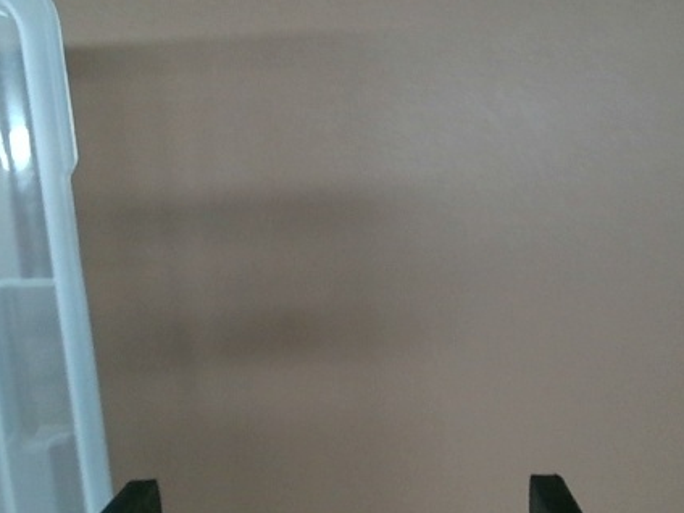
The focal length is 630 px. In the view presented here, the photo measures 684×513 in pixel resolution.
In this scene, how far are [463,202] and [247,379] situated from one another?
0.223m

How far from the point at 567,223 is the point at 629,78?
11.7cm

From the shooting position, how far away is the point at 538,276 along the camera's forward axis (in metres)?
0.478

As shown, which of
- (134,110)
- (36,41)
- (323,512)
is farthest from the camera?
(323,512)

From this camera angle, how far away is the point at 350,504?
51.6 centimetres

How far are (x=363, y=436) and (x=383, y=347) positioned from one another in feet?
0.250

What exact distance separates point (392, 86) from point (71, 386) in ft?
0.975

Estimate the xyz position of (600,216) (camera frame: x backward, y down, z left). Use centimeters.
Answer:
(-46.7, -3.1, -19.9)

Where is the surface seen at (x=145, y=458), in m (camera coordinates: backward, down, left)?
(-0.526, 0.167, 0.161)

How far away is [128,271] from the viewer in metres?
0.506

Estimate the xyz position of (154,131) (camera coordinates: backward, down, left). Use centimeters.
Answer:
(-48.8, -9.5, 14.3)

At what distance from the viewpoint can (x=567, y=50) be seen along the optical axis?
453 mm

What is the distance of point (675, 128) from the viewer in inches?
17.83

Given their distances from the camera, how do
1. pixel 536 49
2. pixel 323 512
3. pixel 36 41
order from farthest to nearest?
pixel 323 512 → pixel 536 49 → pixel 36 41

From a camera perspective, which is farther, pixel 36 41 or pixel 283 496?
pixel 283 496

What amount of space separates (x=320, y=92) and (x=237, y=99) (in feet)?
0.205

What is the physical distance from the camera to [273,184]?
486mm

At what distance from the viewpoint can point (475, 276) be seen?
48.2 centimetres

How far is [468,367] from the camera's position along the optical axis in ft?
1.615

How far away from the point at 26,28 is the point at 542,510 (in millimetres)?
299

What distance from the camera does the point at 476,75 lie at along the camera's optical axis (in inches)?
18.14

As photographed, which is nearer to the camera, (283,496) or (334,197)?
(334,197)

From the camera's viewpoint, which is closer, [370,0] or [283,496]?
[370,0]
